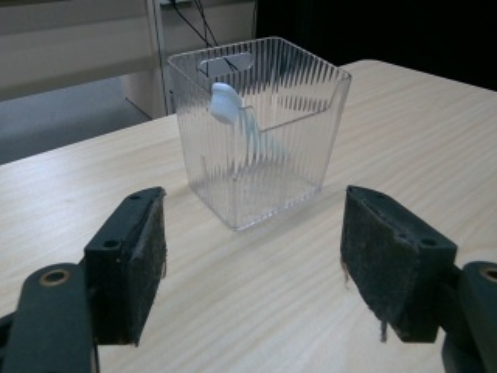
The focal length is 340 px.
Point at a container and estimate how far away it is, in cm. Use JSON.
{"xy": [261, 94], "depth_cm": 31.6}
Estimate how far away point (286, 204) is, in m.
0.284
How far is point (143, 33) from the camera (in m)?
1.487
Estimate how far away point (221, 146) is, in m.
0.229
